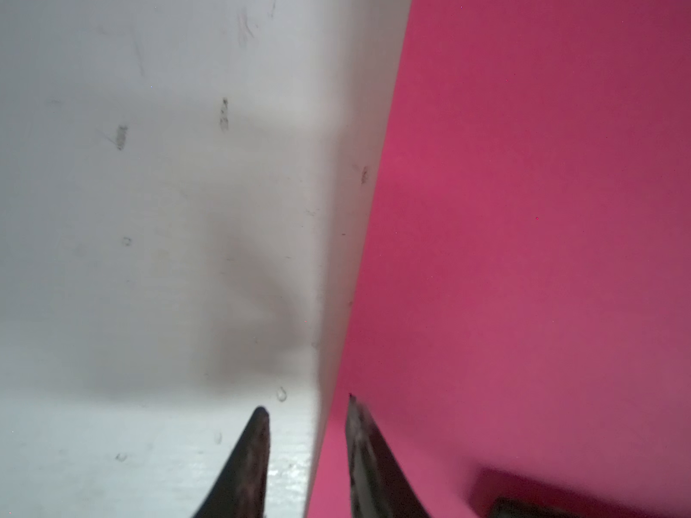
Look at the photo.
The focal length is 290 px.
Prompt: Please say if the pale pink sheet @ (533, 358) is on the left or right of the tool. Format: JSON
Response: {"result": "right"}

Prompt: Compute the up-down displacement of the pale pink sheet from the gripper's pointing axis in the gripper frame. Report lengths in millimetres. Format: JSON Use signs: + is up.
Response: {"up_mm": 4}

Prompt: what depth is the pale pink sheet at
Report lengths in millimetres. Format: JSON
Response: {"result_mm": 112}

